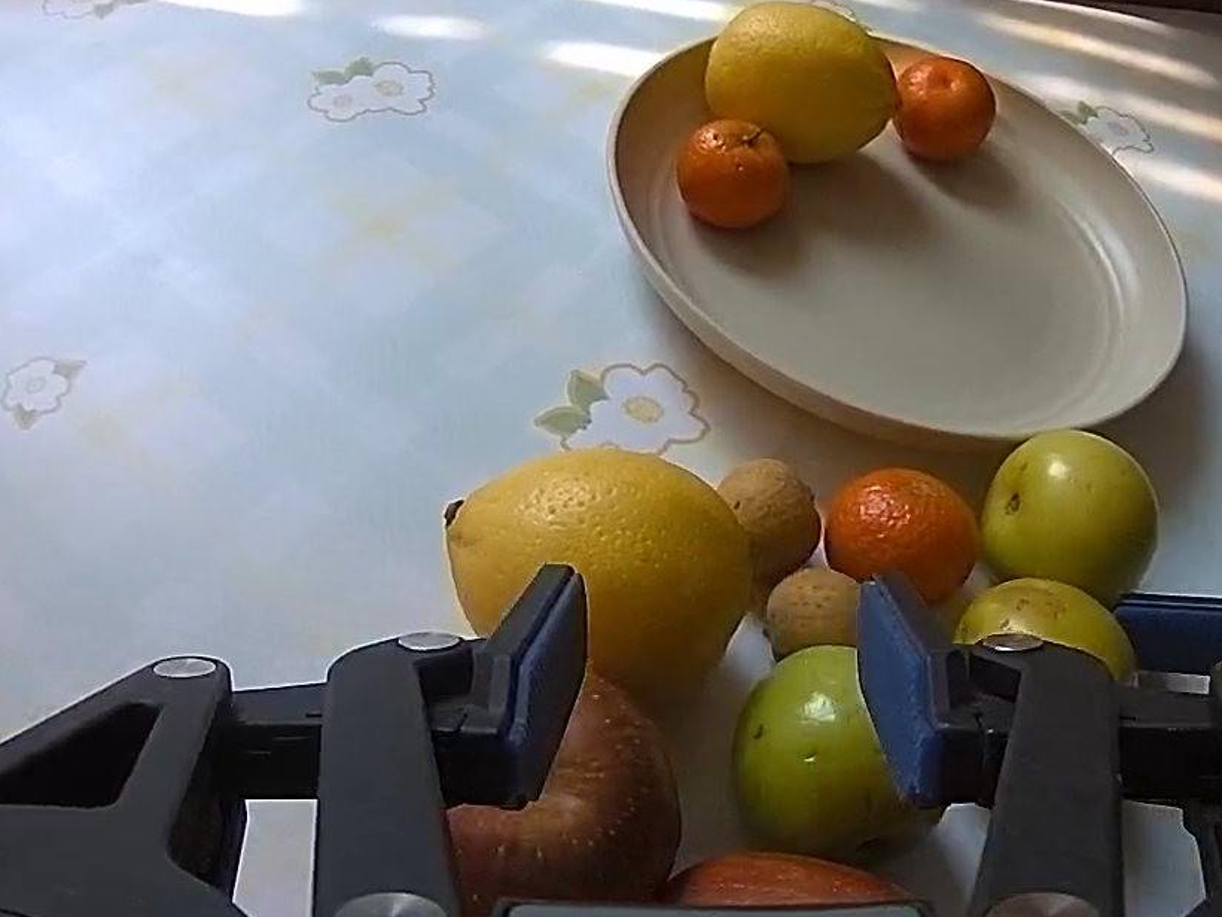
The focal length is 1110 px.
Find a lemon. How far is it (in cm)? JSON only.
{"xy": [798, 72], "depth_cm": 34.9}
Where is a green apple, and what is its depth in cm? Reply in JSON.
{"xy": [1072, 508], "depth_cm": 25.9}
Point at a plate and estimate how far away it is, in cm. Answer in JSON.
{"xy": [1005, 294], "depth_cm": 36.4}
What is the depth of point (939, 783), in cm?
10.3
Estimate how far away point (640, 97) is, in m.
0.356
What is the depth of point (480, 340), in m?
0.306
